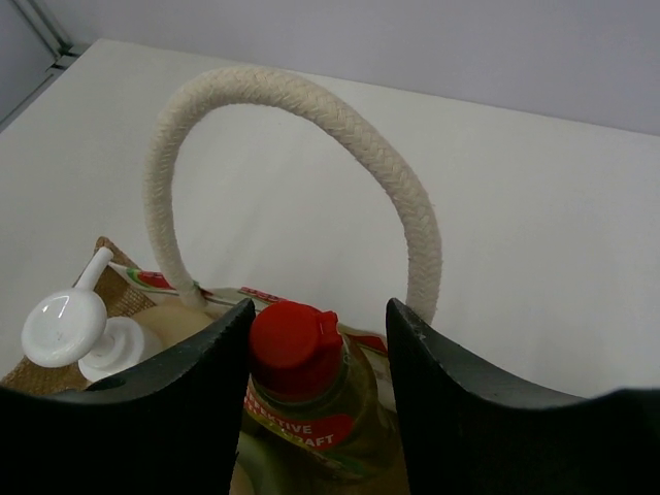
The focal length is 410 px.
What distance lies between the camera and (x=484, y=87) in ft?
1.416

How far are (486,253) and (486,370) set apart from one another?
0.964 feet

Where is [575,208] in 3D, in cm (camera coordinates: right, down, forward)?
(22.8, -3.9, 37.1)

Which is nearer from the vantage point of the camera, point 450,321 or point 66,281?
point 450,321

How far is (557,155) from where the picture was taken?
0.404m

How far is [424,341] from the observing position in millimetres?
101

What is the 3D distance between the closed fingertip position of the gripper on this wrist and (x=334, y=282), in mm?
209

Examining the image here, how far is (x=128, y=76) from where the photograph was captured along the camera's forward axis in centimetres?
54.2

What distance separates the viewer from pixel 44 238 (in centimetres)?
41.6

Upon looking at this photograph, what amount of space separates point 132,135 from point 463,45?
15.19 inches

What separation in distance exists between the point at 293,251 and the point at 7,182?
361 mm

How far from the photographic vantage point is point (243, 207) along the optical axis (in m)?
0.410

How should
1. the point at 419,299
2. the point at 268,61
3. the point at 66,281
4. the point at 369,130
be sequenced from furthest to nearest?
the point at 268,61 > the point at 66,281 > the point at 419,299 > the point at 369,130

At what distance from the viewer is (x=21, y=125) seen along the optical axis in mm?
515

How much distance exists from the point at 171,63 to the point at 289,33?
18.6 cm

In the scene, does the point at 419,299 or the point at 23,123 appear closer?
the point at 419,299

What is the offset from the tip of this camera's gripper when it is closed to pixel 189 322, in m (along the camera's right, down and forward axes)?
(-0.070, 0.017, 0.063)

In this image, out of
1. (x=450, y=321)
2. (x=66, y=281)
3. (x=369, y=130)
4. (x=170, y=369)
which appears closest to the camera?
(x=170, y=369)

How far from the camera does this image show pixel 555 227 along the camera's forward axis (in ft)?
1.192

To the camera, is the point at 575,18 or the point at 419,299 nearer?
the point at 419,299

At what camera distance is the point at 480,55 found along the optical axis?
1.327ft

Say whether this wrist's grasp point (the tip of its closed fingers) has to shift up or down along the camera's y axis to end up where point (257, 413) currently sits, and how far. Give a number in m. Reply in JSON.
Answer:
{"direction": "down", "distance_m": 0.035}

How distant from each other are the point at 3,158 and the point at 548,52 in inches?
24.32

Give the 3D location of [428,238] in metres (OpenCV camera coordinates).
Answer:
(0.028, -0.003, 0.115)

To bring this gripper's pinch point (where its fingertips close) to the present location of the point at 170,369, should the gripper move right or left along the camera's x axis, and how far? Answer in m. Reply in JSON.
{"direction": "left", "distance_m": 0.029}

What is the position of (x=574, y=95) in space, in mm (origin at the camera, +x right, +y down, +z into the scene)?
(246, -156, 401)
